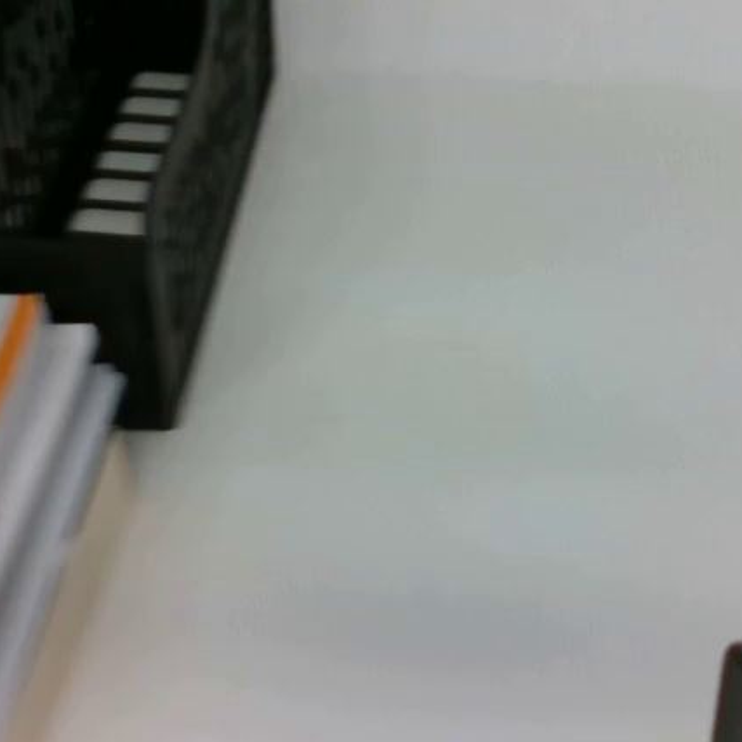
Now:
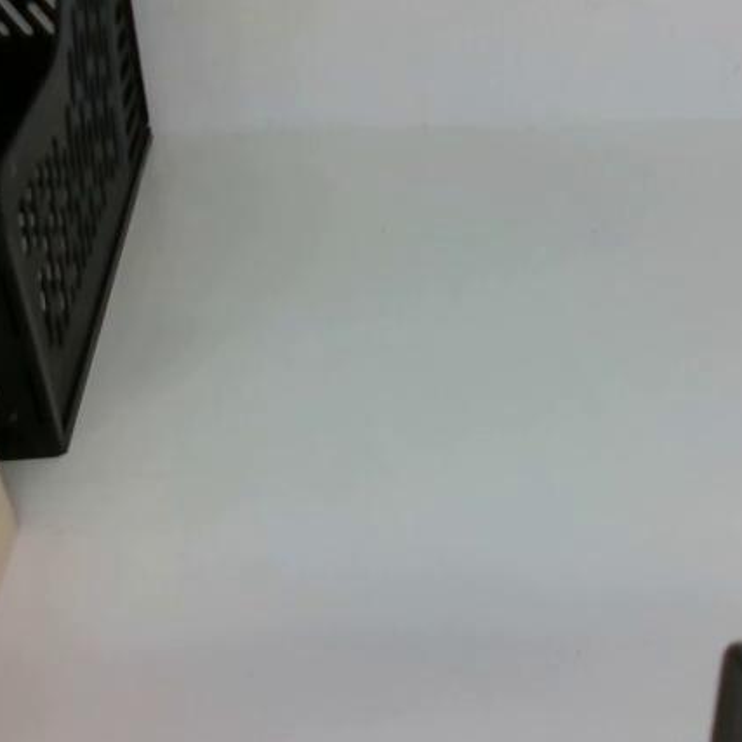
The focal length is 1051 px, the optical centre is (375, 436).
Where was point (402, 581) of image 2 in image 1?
[466, 595]
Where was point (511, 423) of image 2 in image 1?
[584, 445]
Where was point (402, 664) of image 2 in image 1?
[457, 676]
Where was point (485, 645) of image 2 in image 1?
[531, 668]
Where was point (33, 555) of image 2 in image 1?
[151, 526]
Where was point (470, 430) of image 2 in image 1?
[545, 447]
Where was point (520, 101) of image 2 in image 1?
[644, 73]
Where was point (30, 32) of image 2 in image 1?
out of view
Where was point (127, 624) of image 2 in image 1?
[227, 606]
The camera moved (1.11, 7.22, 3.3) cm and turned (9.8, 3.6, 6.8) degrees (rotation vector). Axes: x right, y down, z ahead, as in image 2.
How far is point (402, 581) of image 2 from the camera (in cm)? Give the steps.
Match in image 1: (466, 595)
Lens distortion: small
With the camera's turn undone = (466, 595) rotated by (-9.8, -3.6, -6.8) degrees = (432, 776)
Parallax in y = 776 - 581 = 195 px
Pixels from centre = 776 - 436 = 340 px
Depth = (focal length * move down - pixels from centre * move ahead) / parallax = (1051 * 7.22 - 340 * 3.3) / 195 = (7588.22 - 1122) / 195 = 6466.22 / 195 = 33.2 cm
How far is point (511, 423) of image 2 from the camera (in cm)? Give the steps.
Match in image 1: (584, 445)
Lens distortion: small
With the camera's turn undone = (584, 445) rotated by (-9.8, -3.6, -6.8) degrees = (529, 604)
Parallax in y = 604 - 423 = 181 px
Pixels from centre = 604 - 436 = 168 px
Depth = (focal length * move down - pixels from centre * move ahead) / parallax = (1051 * 7.22 - 168 * 3.3) / 181 = (7588.22 - 554.4) / 181 = 7033.82 / 181 = 38.9 cm
